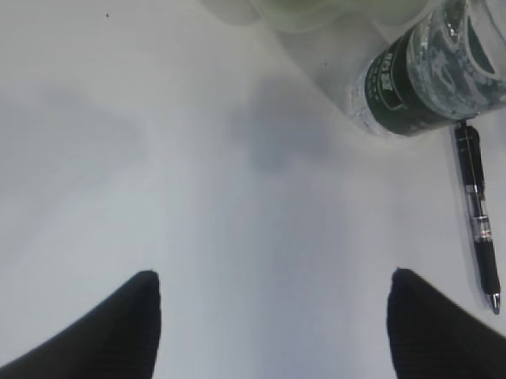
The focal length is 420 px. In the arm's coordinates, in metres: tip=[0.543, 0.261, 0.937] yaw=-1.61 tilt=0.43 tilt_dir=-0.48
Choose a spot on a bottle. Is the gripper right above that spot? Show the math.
Bottle: at (439, 74)
Where the gripper would land: (224, 241)
Gap right in the image ≈ 0.087 m
Gap up in the image ≈ 0.085 m
Image right, in the arm's axes = (cos(yaw), sin(yaw)) = (cos(-1.61), sin(-1.61)) = (-0.039, -0.999)
Image up, in the arm's axes = (-sin(yaw), cos(yaw)) = (0.999, -0.039)
Move = gap right * image right + gap up * image up = 0.087 * (-0.039, -0.999) + 0.085 * (0.999, -0.039) = (0.082, -0.090) m
Target = tip + move = (0.543, 0.261) + (0.082, -0.090) = (0.625, 0.171) m
Distance to move = sqrt(0.082^2 + (-0.090)^2) = 0.122 m
Lined up (within 0.02 m)? 0.122 >= 0.02, so no
